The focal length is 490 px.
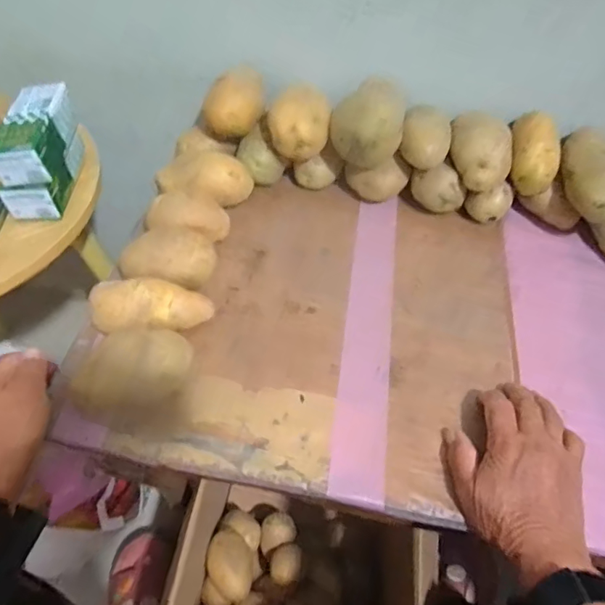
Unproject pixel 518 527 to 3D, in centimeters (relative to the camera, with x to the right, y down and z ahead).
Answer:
(15.1, 15.8, 34.2)

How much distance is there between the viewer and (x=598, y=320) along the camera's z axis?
1.675 ft

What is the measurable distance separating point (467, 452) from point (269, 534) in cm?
44.4

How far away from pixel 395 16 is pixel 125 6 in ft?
1.05

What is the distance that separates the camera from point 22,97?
0.50 meters

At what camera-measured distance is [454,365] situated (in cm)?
46.4

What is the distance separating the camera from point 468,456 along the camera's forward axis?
15.10 inches

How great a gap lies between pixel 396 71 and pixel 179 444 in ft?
1.51

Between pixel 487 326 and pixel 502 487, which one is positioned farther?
pixel 487 326

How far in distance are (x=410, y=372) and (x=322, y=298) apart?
118 mm

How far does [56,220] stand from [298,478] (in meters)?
0.36

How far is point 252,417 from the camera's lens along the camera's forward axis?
0.42 meters

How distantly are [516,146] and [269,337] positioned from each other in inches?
13.76

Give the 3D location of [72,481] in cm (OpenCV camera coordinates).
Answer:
(-35.0, 27.2, 74.2)

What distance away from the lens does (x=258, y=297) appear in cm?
50.2

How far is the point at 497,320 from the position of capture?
0.50 meters

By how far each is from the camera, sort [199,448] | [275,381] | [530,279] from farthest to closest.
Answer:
[530,279] → [275,381] → [199,448]

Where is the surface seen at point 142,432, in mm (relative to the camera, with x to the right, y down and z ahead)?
(-130, 106, 397)

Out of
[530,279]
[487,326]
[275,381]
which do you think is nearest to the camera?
[275,381]

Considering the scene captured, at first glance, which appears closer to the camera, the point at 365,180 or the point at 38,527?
the point at 38,527

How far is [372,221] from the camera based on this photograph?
1.933 ft

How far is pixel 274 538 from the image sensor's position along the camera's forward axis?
0.72 meters

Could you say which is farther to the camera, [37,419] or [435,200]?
[435,200]
